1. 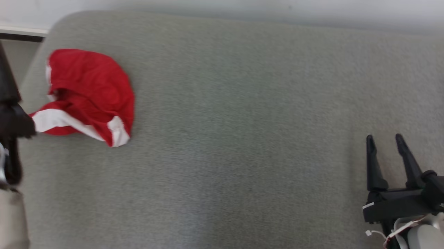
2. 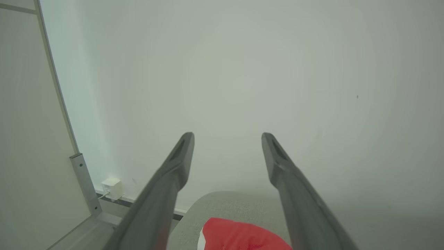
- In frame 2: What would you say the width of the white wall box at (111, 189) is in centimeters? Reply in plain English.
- Around 9.6 cm across.
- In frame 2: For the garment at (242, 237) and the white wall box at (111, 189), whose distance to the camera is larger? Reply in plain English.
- The white wall box is further.
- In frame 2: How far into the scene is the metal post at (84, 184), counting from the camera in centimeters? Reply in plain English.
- Approximately 75.8 cm.
